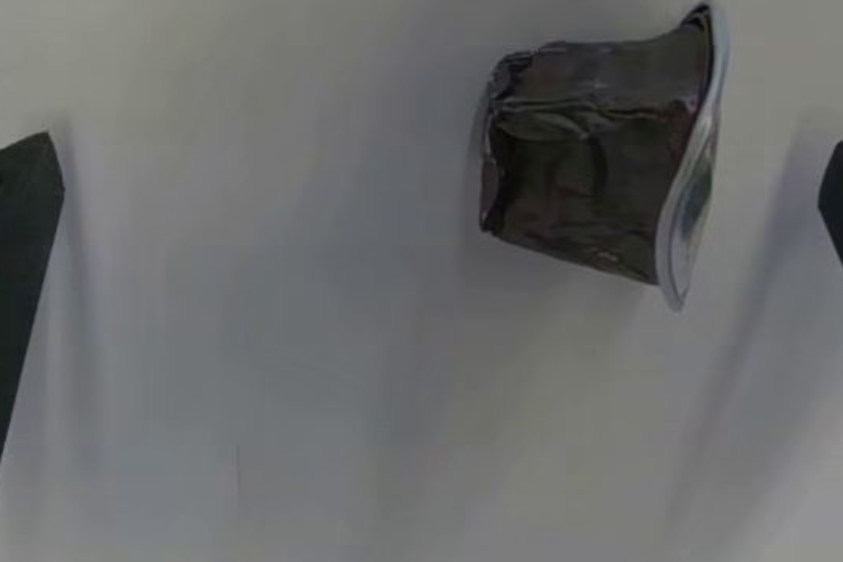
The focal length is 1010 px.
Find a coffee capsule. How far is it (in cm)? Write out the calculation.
Pixel: (600, 152)
Edge pixels: (481, 100), (713, 161)
Apparent size = √((713 − 481)² + (161 − 100)²) = 240 px
True size ≈ 2.7 cm
Depth = focal length × true size / apparent size = 1010 × 2.7 / 240 = 11.4 cm
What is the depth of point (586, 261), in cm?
12.1
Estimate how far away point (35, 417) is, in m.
0.155
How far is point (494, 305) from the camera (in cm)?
14.7
